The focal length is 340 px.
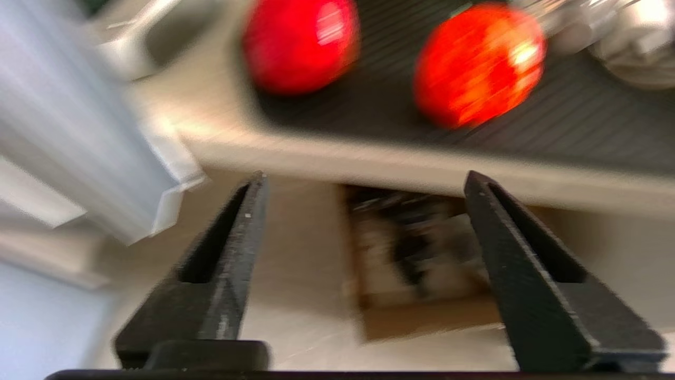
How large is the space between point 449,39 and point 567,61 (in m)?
0.140

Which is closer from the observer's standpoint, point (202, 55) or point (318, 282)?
point (202, 55)

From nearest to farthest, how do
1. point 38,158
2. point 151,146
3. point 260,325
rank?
point 38,158 → point 151,146 → point 260,325

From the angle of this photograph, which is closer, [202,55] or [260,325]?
[202,55]

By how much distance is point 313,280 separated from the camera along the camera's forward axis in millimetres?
1082

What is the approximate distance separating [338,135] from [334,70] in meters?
0.050

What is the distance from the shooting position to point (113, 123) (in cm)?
24.5

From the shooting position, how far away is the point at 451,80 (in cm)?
23.4

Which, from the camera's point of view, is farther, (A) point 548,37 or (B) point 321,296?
(B) point 321,296

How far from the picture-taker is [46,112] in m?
0.200

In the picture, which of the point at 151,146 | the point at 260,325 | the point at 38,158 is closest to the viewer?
the point at 38,158

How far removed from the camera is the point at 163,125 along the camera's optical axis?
0.308 m

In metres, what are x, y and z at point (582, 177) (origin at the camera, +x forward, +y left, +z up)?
(0.246, -0.178, 0.010)

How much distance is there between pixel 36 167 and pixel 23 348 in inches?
33.42

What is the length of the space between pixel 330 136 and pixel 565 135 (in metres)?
0.182

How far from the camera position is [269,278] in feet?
3.564

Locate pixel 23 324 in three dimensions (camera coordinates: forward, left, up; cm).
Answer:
(76.1, 70.3, -29.9)

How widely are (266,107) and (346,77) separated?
0.250 feet

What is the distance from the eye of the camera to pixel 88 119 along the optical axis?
0.226 metres

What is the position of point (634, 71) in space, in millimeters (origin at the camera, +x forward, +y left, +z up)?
(280, -246, 99)

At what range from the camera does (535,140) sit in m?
0.261

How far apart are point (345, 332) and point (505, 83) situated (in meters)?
0.923

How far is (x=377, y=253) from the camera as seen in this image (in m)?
1.098
